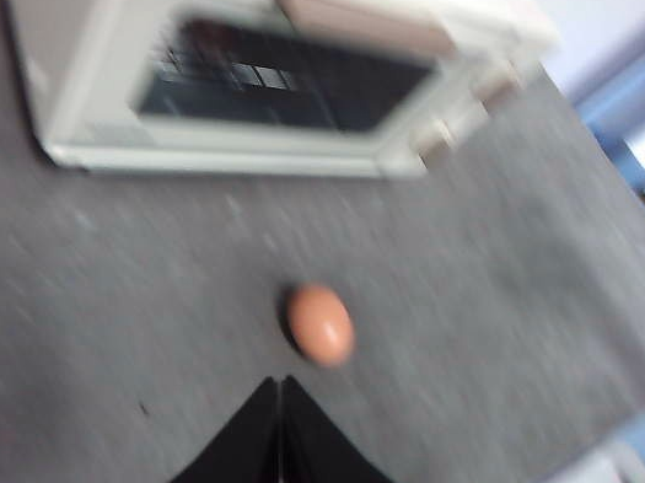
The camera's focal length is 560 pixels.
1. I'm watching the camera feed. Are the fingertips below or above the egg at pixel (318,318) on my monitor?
Below
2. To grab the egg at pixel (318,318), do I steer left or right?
Right
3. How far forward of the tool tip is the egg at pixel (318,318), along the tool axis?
Approx. 24.8 centimeters
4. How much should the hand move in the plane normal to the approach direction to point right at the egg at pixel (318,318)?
Right 2.6 centimeters, down 10.7 centimeters
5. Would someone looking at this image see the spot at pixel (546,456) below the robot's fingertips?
Yes
